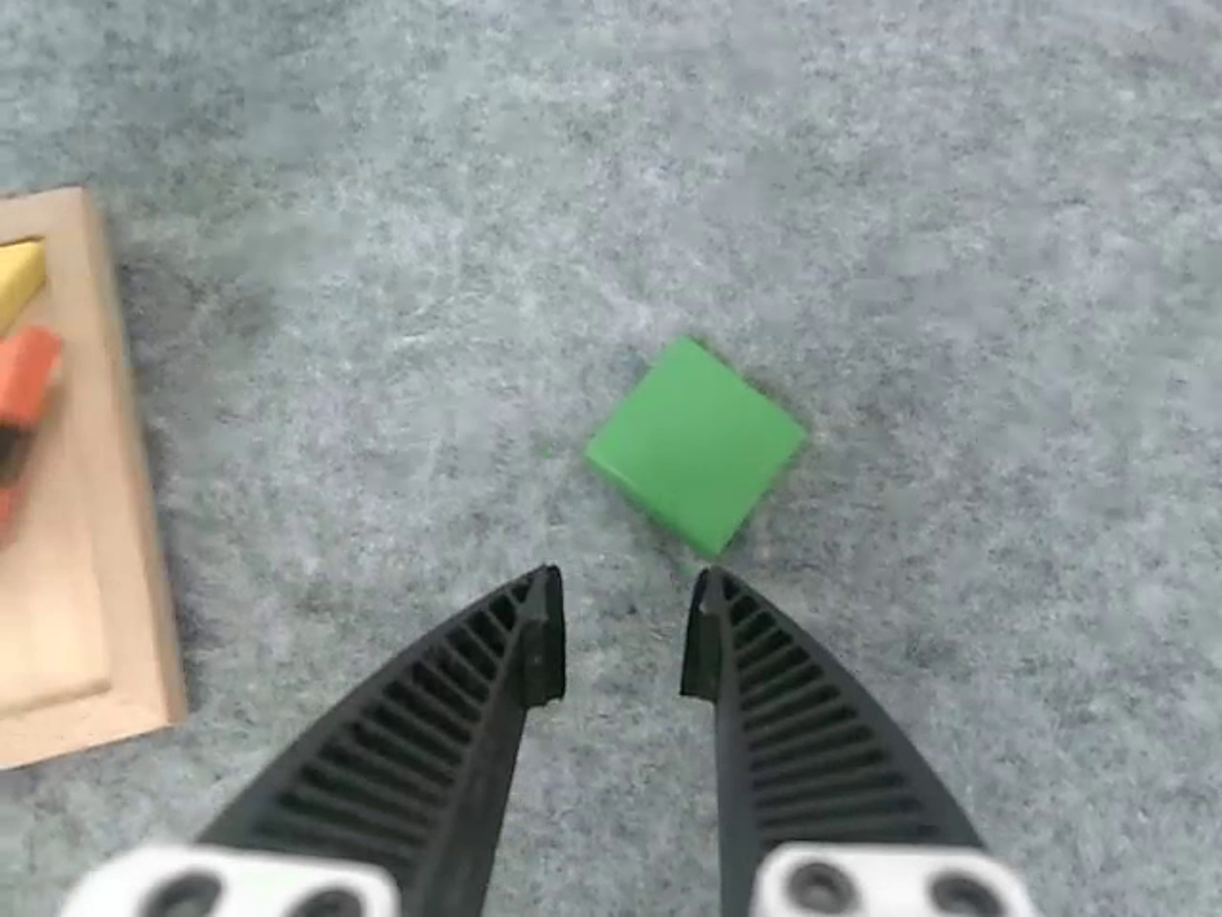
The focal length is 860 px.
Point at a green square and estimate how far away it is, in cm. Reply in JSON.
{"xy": [692, 444], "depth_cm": 18.7}
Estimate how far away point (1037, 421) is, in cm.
19.9
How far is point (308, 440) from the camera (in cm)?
19.4
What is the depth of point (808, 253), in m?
0.206
